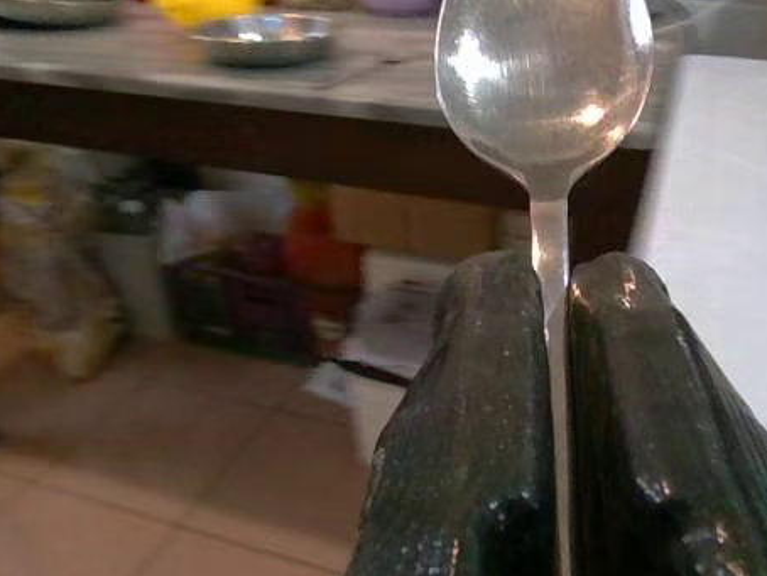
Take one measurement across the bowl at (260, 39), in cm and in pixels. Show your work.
Actual size: about 13.8 cm
Edges: (195, 39), (330, 39)
Size in pixels = 330 - 195 = 135 px
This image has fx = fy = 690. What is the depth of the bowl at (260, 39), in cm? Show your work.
Depth = focal length * actual size / size in pixels = 690 * 13.8 / 135 = 70.5 cm
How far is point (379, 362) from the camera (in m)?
0.975
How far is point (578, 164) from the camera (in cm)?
12.0
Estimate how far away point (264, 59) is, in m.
0.699
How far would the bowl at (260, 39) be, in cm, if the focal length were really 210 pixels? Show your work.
Depth = focal length * actual size / size in pixels = 210 * 13.8 / 135 = 21.5 cm
